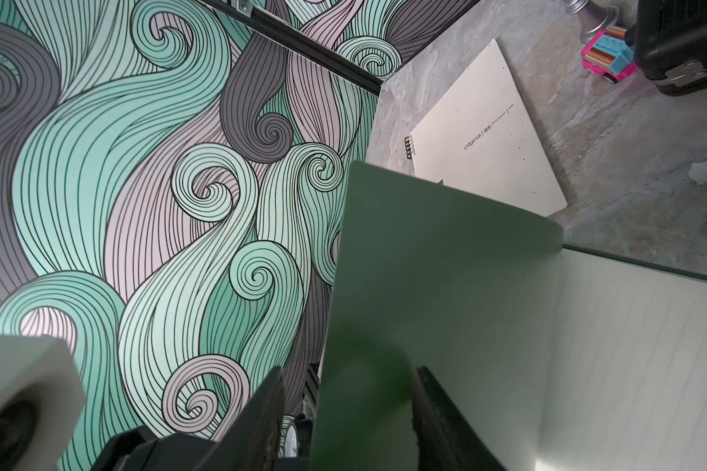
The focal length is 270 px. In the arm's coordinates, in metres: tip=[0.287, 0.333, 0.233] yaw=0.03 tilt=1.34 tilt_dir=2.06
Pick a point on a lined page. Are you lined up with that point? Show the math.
Lined page: pixel (632, 409)
Where the gripper would land if lowered straight down: (389, 386)
Offset right in the image ≈ -0.007 m (measured in the arm's xy plane; from this camera angle, the point appears right of the landing spot)
Offset up in the image ≈ -0.002 m
Image right, in the arm's axes = (cos(yaw), sin(yaw)) = (cos(0.03), sin(0.03)) = (1.000, 0.030)
Image up, in the arm's axes = (-sin(yaw), cos(yaw)) = (-0.030, 1.000)
Move = offset right × image right + offset up × image up = -0.007 × (1.000, 0.030) + (-0.002) × (-0.030, 1.000) = (-0.007, -0.002) m
Target = tip + move = (0.287, 0.333) + (-0.007, -0.002) = (0.280, 0.331) m
Distance to move = √((-0.007)² + (-0.002)²) = 0.007 m
Lined up (within 0.02 m)? 0.007 < 0.02, so yes
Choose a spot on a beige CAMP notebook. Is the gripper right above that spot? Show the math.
Beige CAMP notebook: pixel (472, 146)
Where the gripper would land if lowered straight down: (389, 386)
Offset right in the image ≈ -0.041 m (measured in the arm's xy plane; from this camera angle, the point appears right of the landing spot)
Offset up in the image ≈ 0.285 m
Image right, in the arm's axes = (cos(yaw), sin(yaw)) = (cos(0.03), sin(0.03)) = (1.000, 0.030)
Image up, in the arm's axes = (-sin(yaw), cos(yaw)) = (-0.030, 1.000)
Move = offset right × image right + offset up × image up = -0.041 × (1.000, 0.030) + 0.285 × (-0.030, 1.000) = (-0.050, 0.284) m
Target = tip + move = (0.287, 0.333) + (-0.050, 0.284) = (0.237, 0.617) m
Distance to move = √((-0.050)² + 0.284²) = 0.288 m
Lined up (within 0.02 m)? 0.288 ≥ 0.02, so no
